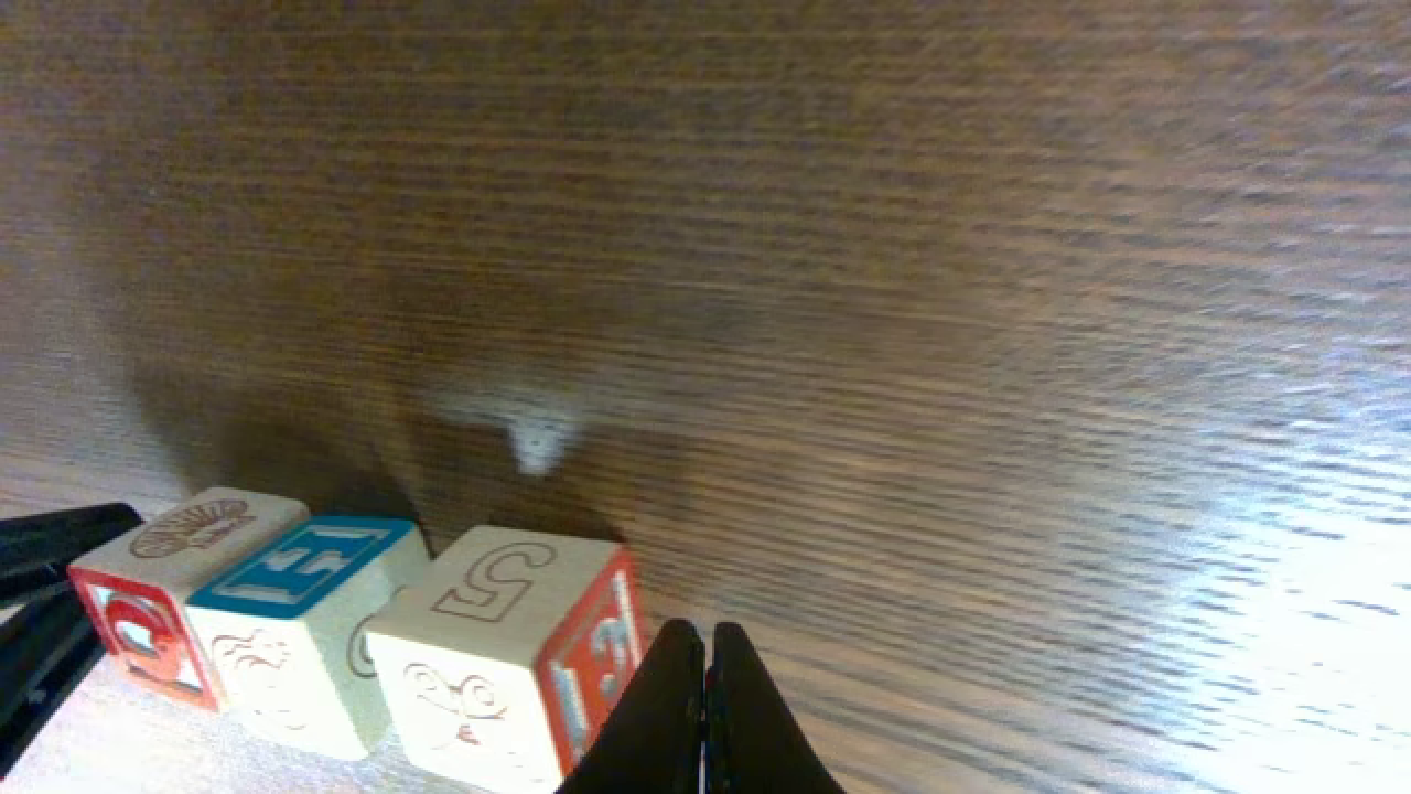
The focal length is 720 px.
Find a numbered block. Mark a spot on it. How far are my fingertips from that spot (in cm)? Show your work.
Where the fingertips would meet: at (697, 657), depth ≈ 9.5 cm
Numbered block: at (276, 616), depth ≈ 11.6 cm
Ahead = object depth − fingertip depth = 11.6 − 9.5 = 2.1 cm
Right of the fingertips ≈ -6.9 cm
Down from the fingertips ≈ 0.1 cm
Total distance = √(ahead² + right² + down²) = √(2.1² + (-6.9)² + 0.1²) = 7.2 cm
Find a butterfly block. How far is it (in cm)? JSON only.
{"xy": [139, 574], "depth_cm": 12.8}
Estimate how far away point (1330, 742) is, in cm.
9.1
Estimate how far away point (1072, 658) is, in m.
0.099
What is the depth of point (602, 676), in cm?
11.4
